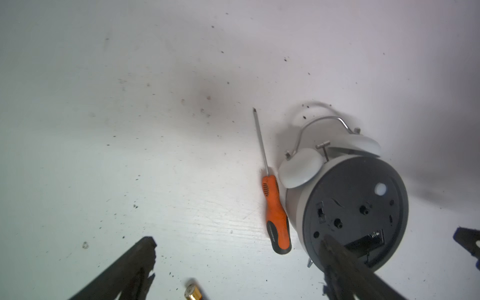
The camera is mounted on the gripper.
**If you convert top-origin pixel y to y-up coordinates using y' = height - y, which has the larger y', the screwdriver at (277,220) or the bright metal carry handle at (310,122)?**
The bright metal carry handle.

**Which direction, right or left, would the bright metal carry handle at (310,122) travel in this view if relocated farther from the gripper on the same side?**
Right.

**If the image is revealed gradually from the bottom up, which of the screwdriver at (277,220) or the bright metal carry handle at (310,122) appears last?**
The bright metal carry handle.

